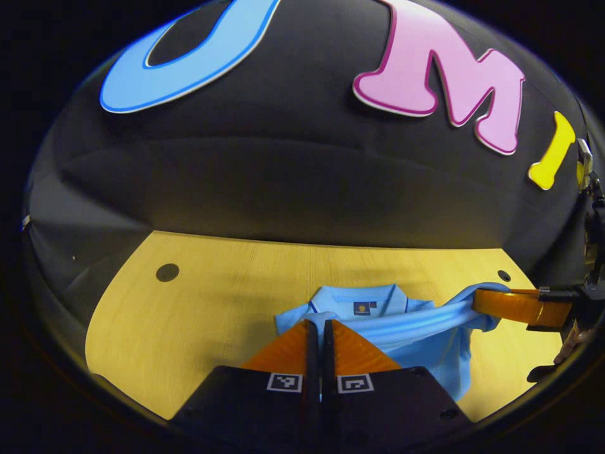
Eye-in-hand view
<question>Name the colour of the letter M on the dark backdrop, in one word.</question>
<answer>Pink</answer>
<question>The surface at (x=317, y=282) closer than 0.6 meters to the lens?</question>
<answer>Yes</answer>
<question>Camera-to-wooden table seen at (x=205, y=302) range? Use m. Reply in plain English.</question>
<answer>The distance from the camera to the wooden table seen at (x=205, y=302) is 0.27 meters.</answer>
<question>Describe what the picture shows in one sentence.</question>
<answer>A fisheye view shows grippers with orange fingers holding a light blue collared shirt over a pale wooden table, with colourful letters on a dark backdrop behind it.</answer>
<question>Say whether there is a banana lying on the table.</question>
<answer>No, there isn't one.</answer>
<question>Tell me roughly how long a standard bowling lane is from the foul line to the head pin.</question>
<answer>About 18 metres (60 feet).</answer>
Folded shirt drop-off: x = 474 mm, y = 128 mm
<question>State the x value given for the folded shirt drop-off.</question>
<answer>The x value for the folded shirt drop-off is 474 mm.</answer>
